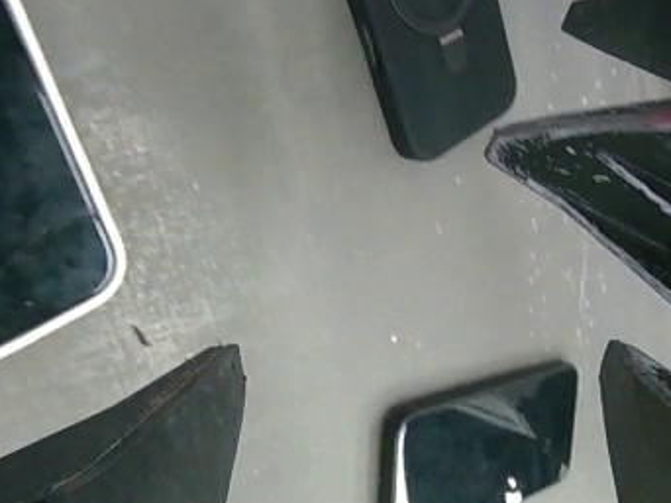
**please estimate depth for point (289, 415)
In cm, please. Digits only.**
30.6

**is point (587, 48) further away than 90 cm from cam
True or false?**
False

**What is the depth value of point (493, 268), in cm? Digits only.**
37.5

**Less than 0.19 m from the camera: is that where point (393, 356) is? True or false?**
False

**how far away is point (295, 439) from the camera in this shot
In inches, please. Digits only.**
12.2

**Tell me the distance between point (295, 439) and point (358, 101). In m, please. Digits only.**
0.137

